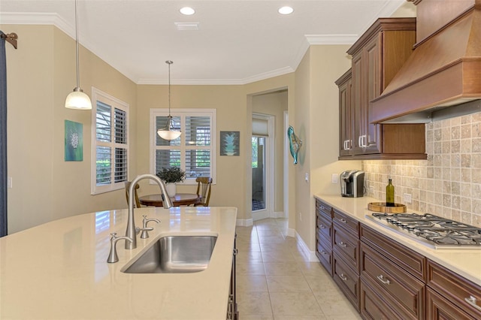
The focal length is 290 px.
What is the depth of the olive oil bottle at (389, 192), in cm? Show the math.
Edges: (390, 178), (390, 206)
Real size: about 25.6 cm
Size in the image = 206 - 178 = 28 px
Depth = focal length * real size / size in the image = 290 * 25.6 / 28 = 265.1 cm
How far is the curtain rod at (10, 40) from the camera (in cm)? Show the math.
Edges: (0, 34), (17, 48)
Real size: about 24.3 cm
Size in the image = sqrt((17 - 0)^2 + (48 - 34)^2) = 22 px
Depth = focal length * real size / size in the image = 290 * 24.3 / 22 = 320.3 cm
